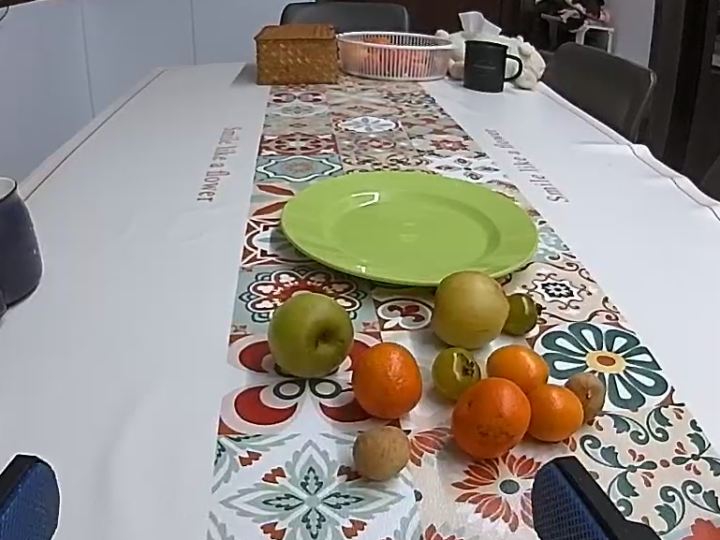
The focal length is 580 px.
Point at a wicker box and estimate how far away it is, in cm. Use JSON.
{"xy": [298, 54], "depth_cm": 102.7}
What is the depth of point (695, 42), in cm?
158.0
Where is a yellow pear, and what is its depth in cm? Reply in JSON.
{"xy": [471, 310], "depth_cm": 33.4}
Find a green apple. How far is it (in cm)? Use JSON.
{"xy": [312, 333], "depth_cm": 31.6}
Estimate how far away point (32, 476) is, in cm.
9.8
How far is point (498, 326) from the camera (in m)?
0.338
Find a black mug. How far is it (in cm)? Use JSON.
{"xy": [490, 66], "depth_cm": 100.6}
